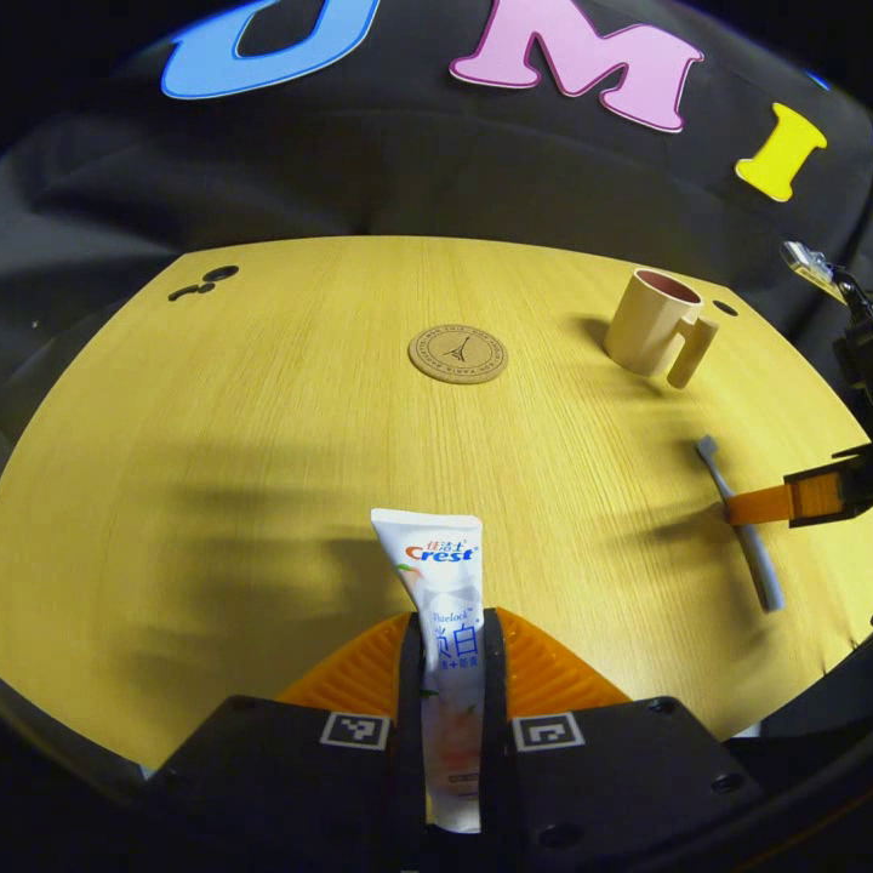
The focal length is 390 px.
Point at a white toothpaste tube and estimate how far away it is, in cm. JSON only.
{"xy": [444, 581], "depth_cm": 13.2}
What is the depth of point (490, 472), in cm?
26.6
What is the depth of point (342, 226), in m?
0.490
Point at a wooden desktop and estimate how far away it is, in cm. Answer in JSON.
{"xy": [228, 485], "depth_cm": 22.9}
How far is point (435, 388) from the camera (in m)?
0.314
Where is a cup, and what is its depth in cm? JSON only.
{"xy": [649, 323], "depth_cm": 31.6}
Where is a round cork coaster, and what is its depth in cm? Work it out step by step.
Location: (458, 354)
Opposite edges: (409, 354), (507, 354)
Size in pixels = 507 − 409 = 98 px
Actual size ≈ 9.1 cm
Depth = focal length × actual size / size in pixels = 390 × 9.1 / 98 = 36.2 cm
